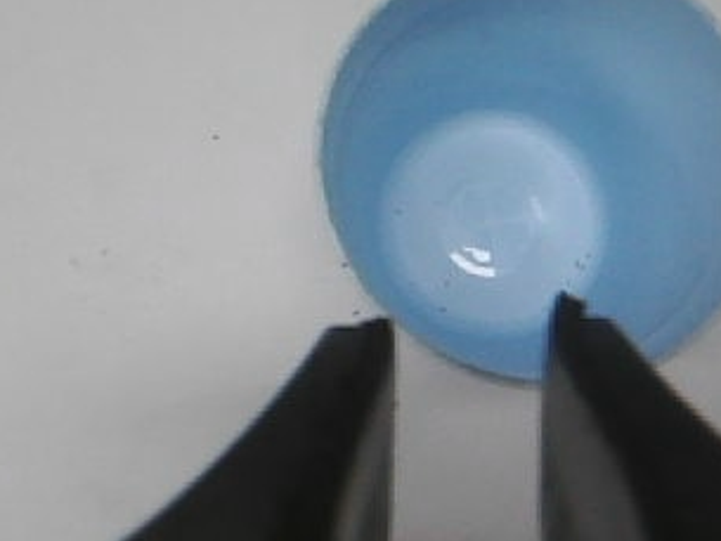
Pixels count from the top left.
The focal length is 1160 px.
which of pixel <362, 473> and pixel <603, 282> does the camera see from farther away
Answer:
pixel <603, 282>
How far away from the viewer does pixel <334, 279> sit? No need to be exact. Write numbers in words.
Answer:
twenty-six centimetres
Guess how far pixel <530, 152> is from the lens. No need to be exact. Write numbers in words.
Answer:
twenty-seven centimetres
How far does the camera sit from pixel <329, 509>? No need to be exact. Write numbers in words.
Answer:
nine centimetres
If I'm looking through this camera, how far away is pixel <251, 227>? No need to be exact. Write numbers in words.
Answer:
twenty-seven centimetres
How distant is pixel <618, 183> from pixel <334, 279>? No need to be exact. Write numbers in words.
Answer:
seven centimetres
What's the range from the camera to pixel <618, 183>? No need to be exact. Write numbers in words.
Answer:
twenty-five centimetres
